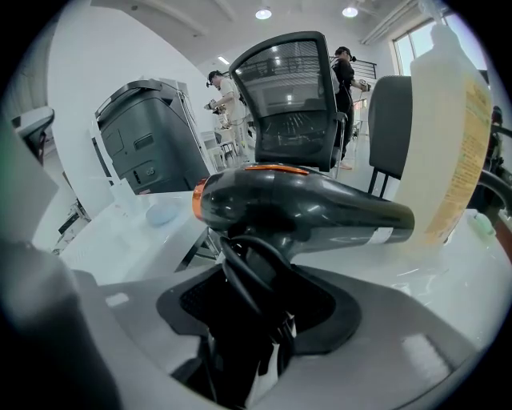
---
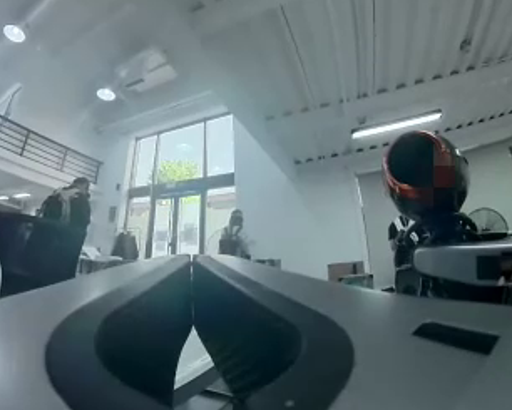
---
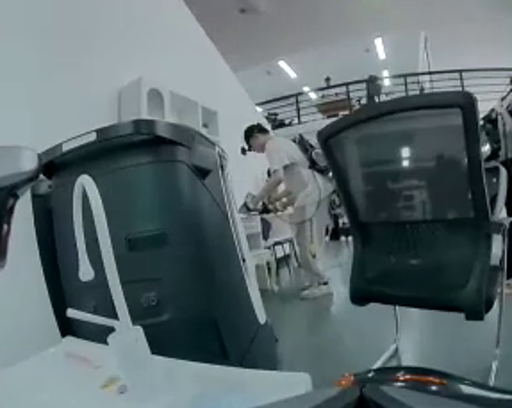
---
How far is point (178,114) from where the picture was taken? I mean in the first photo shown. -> 20.9 in
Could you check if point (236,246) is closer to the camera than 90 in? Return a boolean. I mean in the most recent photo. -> true
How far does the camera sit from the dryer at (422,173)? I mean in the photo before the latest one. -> 8.3 in
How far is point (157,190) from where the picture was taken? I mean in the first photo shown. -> 22.8 in
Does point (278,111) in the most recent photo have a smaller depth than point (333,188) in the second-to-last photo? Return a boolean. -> false
